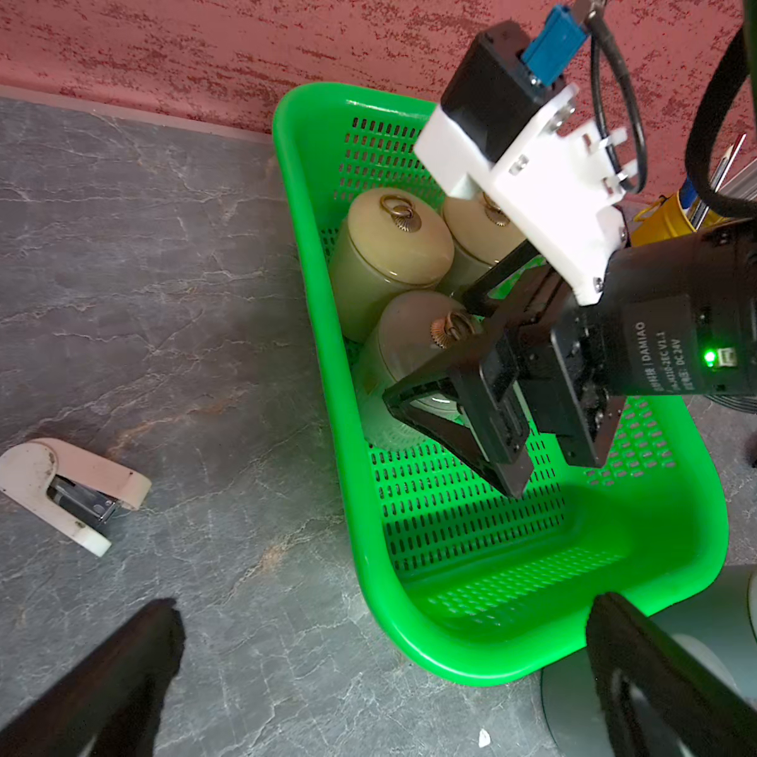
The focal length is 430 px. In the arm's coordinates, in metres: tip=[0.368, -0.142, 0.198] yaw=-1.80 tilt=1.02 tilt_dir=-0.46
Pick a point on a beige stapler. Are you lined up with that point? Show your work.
Beige stapler: at (63, 482)
Spot straight below the gripper: (269, 624)
Error right in the image ≈ -0.118 m
Error up in the image ≈ 0.062 m
Image right, in the arm's axes = (cos(yaw), sin(yaw)) = (cos(-1.80), sin(-1.80)) = (-0.227, -0.974)
Image up, in the arm's axes = (-sin(yaw), cos(yaw)) = (0.974, -0.227)
Move = error right × image right + error up × image up = -0.118 × (-0.227, -0.974) + 0.062 × (0.974, -0.227) = (0.087, 0.101) m
Target = tip + move = (0.368, -0.142) + (0.087, 0.101) = (0.455, -0.041) m
Length of the move = √(0.087² + 0.101²) = 0.133 m
Lined up (within 0.02 m)? 0.133 ≥ 0.02, so no
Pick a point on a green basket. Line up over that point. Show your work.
Green basket: at (484, 571)
Spot straight below the gripper: (269, 624)
Error right in the image ≈ 0.145 m
Error up in the image ≈ 0.031 m
Image right, in the arm's axes = (cos(yaw), sin(yaw)) = (cos(-1.80), sin(-1.80)) = (-0.227, -0.974)
Image up, in the arm's axes = (-sin(yaw), cos(yaw)) = (0.974, -0.227)
Move = error right × image right + error up × image up = 0.145 × (-0.227, -0.974) + 0.031 × (0.974, -0.227) = (-0.003, -0.148) m
Target = tip + move = (0.368, -0.142) + (-0.003, -0.148) = (0.365, -0.290) m
Length of the move = √((-0.003)² + (-0.148)²) = 0.148 m
Lined up before moving (within 0.02 m)? 0.148 ≥ 0.02, so no
